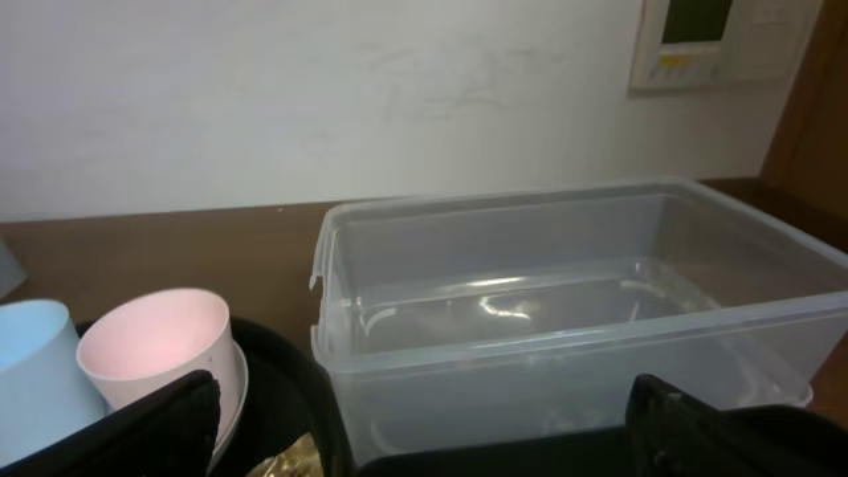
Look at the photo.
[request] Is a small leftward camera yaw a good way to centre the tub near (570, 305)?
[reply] no
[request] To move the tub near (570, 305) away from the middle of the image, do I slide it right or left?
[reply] right
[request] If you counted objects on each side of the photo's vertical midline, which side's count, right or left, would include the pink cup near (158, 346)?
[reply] left
